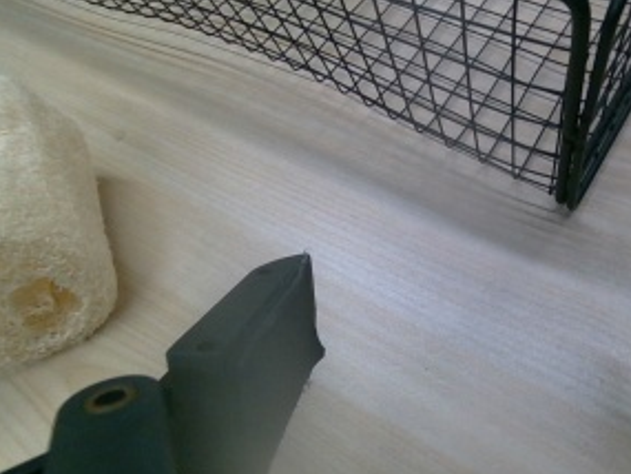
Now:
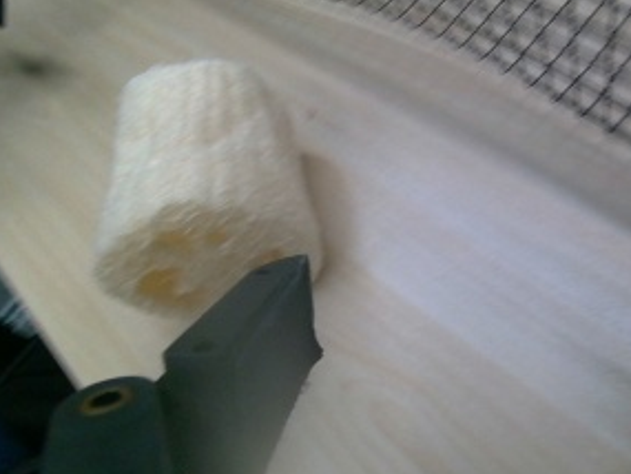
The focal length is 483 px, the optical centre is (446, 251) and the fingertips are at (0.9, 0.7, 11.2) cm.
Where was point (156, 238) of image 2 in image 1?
out of view
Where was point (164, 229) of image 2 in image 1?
out of view
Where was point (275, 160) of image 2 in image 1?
[42, 177]
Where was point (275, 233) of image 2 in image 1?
[35, 258]
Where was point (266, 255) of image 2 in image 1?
[37, 284]
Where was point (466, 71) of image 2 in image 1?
[284, 82]
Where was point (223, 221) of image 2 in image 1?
out of view
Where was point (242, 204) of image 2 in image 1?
out of view
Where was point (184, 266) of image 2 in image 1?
out of view
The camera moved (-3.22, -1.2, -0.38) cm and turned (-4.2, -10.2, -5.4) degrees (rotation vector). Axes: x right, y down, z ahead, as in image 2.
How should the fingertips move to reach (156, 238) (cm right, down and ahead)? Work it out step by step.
Same point in image 1: out of view, so can't triangulate
Estimated depth ~ 13.5 cm
Right of the camera = (x - centre x) * depth / focal length = (156 - 446) * 13.5 / 483 = -8.1 cm
Down from the camera = (y - centre y) * depth / focal length = (238 - 251) * 13.5 / 483 = -0.4 cm
Offset = (right, down, depth) - fingertips = (-8.1, -0.4, 13.5) - (0.9, 0.7, 11.2) = (-9.0, -1.1, 2.3) cm
If I closed now, would that point be between the fingertips? no
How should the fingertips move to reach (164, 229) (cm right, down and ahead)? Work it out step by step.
Same point in image 1: out of view, so can't triangulate
Estimated depth ~ 13.4 cm
Right of the camera = (x - centre x) * depth / focal length = (164 - 446) * 13.4 / 483 = -7.8 cm
Down from the camera = (y - centre y) * depth / focal length = (229 - 251) * 13.4 / 483 = -0.6 cm
Offset = (right, down, depth) - fingertips = (-7.8, -0.6, 13.4) - (0.9, 0.7, 11.2) = (-8.7, -1.3, 2.2) cm
If I closed now, would that point be between the fingertips? no
